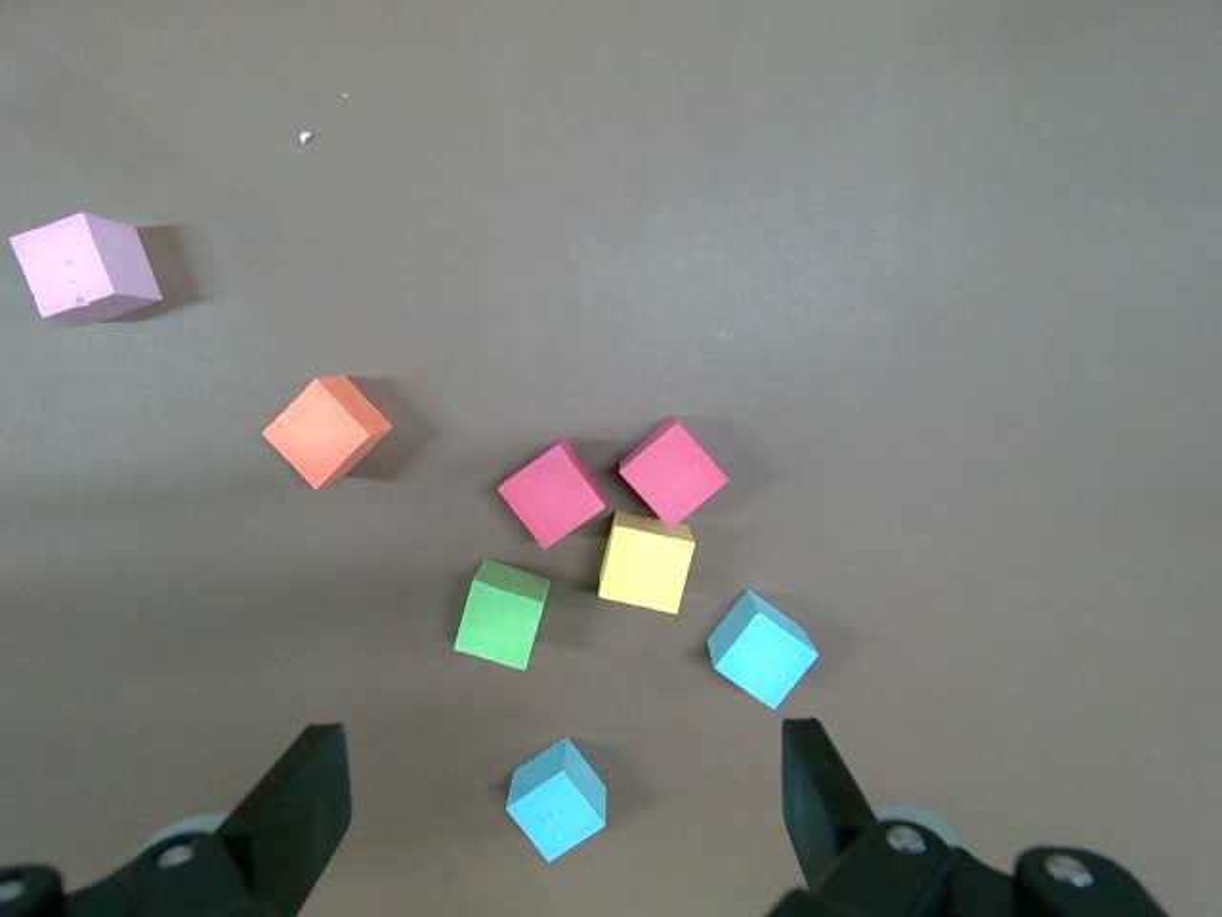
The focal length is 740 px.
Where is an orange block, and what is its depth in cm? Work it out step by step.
Position in the image: (333, 425)
Edges: (293, 464), (362, 395)
Size in the image = sqrt((362 - 293)^2 + (464 - 395)^2) = 98 px
Real size: about 7.5 cm
Depth = focal length * real size / size in the image = 740 * 7.5 / 98 = 56.6 cm
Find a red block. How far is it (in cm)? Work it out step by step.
Position in the image: (554, 495)
Edges: (530, 462), (577, 527)
Size in the image = sqrt((577 - 530)^2 + (527 - 462)^2) = 80 px
Real size: about 6.1 cm
Depth = focal length * real size / size in the image = 740 * 6.1 / 80 = 56.4 cm
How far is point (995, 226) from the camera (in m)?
0.588
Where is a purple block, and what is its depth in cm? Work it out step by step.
Position in the image: (86, 268)
Edges: (68, 218), (104, 319)
Size in the image = sqrt((104 - 68)^2 + (319 - 218)^2) = 107 px
Real size: about 7.8 cm
Depth = focal length * real size / size in the image = 740 * 7.8 / 107 = 53.9 cm
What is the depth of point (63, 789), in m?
0.661
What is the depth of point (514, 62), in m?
0.573
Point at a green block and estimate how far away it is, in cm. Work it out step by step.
Position in the image: (506, 597)
Edges: (489, 660), (515, 569)
Size in the image = sqrt((515 - 489)^2 + (660 - 569)^2) = 95 px
Real size: about 7.7 cm
Depth = focal length * real size / size in the image = 740 * 7.7 / 95 = 60.0 cm
